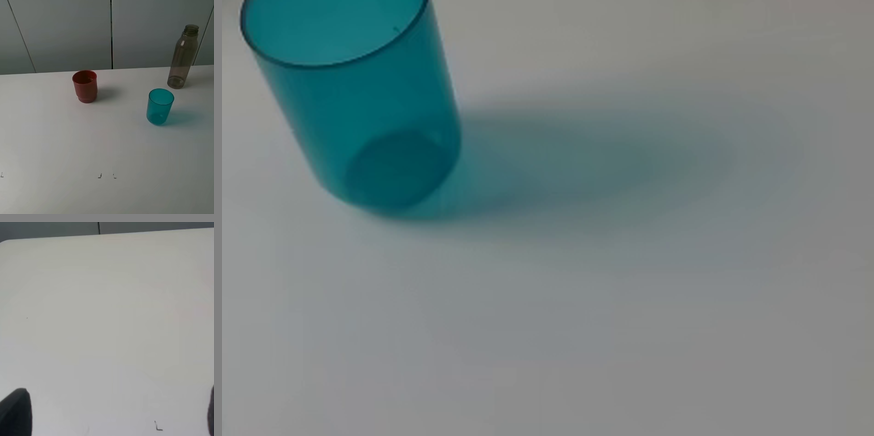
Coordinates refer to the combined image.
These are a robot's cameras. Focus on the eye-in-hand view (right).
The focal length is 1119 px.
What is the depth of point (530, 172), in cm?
45.7
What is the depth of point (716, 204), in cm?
43.9
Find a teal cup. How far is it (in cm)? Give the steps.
Location: (355, 74)
Opposite edges: (286, 115), (438, 37)
Span in pixels = sqrt((438 - 286)**2 + (115 - 37)**2) = 171 px
Actual span ~ 6.2 cm
Distance from the camera = focal length * actual span / span in pixels = 1119 * 6.2 / 171 = 40.6 cm
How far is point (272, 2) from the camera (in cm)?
41.6
